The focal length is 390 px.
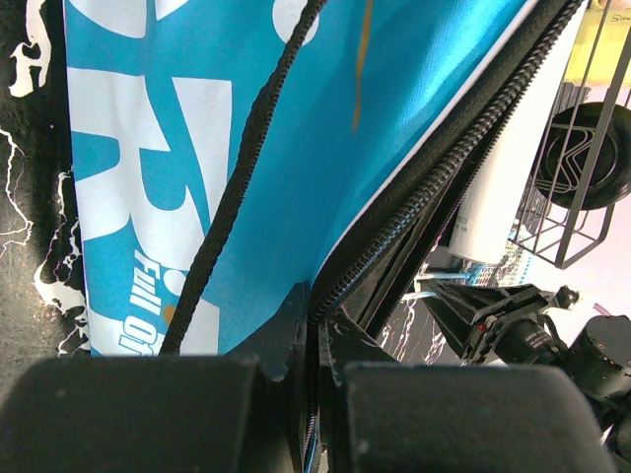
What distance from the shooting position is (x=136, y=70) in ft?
0.576

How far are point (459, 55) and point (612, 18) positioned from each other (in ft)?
1.684

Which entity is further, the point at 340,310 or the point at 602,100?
the point at 602,100

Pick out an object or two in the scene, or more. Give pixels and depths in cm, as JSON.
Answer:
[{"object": "cover", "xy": [414, 118], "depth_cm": 9.6}]

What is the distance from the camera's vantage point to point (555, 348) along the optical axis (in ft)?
1.239

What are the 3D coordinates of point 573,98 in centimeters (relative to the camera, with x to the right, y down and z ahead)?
(38.1, -21.1, 56.5)

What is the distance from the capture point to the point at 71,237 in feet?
0.674

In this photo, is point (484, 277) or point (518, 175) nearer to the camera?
point (518, 175)

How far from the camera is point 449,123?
0.300 feet

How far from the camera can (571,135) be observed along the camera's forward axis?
1.732ft

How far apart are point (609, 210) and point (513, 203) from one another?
31.4cm

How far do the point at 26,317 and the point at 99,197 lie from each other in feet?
0.250

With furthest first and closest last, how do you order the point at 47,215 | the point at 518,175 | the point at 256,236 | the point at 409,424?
the point at 518,175 > the point at 47,215 > the point at 256,236 > the point at 409,424

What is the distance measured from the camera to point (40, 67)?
174 mm

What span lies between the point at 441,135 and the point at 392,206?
0.80 inches

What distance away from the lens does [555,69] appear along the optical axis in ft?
1.365

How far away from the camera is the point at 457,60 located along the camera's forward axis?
9.0cm

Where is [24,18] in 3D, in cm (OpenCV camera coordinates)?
(-12.7, -9.6, 16.5)
